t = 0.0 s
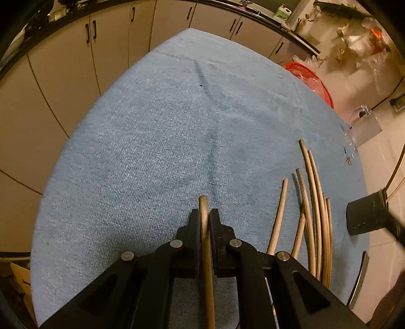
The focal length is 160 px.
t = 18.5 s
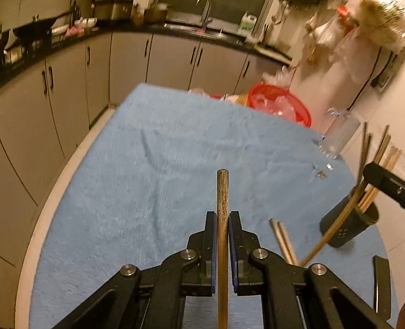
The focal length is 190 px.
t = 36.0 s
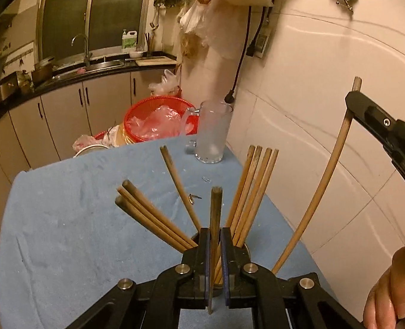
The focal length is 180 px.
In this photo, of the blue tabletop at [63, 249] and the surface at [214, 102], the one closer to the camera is the blue tabletop at [63, 249].
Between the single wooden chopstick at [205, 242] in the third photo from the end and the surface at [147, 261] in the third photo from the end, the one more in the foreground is the surface at [147, 261] in the third photo from the end.
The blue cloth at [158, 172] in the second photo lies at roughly 12.1 inches from the camera.
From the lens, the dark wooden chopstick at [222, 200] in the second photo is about 4.7 inches away.
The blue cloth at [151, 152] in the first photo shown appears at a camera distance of 5.3 inches.
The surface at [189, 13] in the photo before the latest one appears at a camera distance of 57.8 inches.
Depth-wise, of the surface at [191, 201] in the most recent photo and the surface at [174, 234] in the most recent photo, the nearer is the surface at [174, 234] in the most recent photo.
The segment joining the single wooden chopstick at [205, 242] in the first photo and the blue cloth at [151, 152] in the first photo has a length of 3.5 inches.
